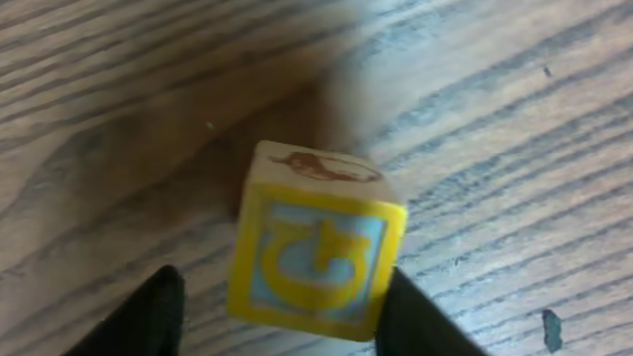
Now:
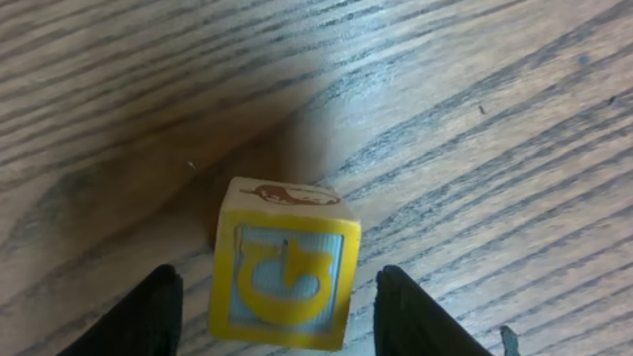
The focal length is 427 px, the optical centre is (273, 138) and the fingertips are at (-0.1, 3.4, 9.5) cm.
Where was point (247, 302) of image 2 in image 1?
[271, 283]
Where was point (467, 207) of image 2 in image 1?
[520, 181]
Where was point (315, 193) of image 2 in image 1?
[352, 164]
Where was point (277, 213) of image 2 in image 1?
[312, 191]
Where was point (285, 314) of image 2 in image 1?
[313, 299]
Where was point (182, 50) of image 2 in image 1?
out of view
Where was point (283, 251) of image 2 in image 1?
[315, 233]
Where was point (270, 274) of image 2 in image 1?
[298, 256]
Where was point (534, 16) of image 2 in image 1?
out of view
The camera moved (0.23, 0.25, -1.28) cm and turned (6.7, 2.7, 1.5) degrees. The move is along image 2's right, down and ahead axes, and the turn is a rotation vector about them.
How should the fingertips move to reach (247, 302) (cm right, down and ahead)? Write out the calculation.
Same point in image 1: (271, 283)
Lens distortion: small
Without the rotation = (271, 283) rotated by (-6.7, -2.7, -1.5) degrees = (255, 342)
Shift in y = 342 - 302 = 40 px
Pixels from centre = 342 - 138 = 204 px
Depth = (focal length × move down - pixels from centre × move ahead) / shift = (427 × 0.25 - 204 × (-1.28)) / 40 = (106.75 - (-261.12)) / 40 = 367.87 / 40 = 9.2 cm
Right of the camera = (x - centre x) × depth / focal length = (247 - 273) × 9.2 / 427 = -0.6 cm
Down from the camera = (y - centre y) × depth / focal length = (302 - 138) × 9.2 / 427 = 3.5 cm
Offset = (right, down, depth) - fingertips = (-0.6, 3.5, 9.2) - (-0.1, 3.4, 9.5) = (-0.5, 0.1, -0.3) cm
Between the fingers? yes
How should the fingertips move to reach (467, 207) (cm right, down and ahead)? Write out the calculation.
Same point in image 1: (520, 181)
Lens distortion: small
Without the rotation = (520, 181) rotated by (-6.7, -2.7, -1.5) degrees = (500, 224)
Shift in x = 500 - 467 = 33 px
Pixels from centre = 500 - 273 = 227 px
Depth = (focal length × move right - pixels from centre × move ahead) / shift = (427 × 0.23 - 227 × (-1.28)) / 33 = (98.21 - (-290.56)) / 33 = 388.77 / 33 = 11.8 cm
Right of the camera = (x - centre x) × depth / focal length = (467 - 273) × 11.8 / 427 = 5.4 cm
Down from the camera = (y - centre y) × depth / focal length = (207 - 138) × 11.8 / 427 = 1.9 cm
Offset = (right, down, depth) - fingertips = (5.4, 1.9, 11.8) - (-0.1, 3.4, 9.5) = (5.5, -1.5, 2.3) cm
Between the fingers? no
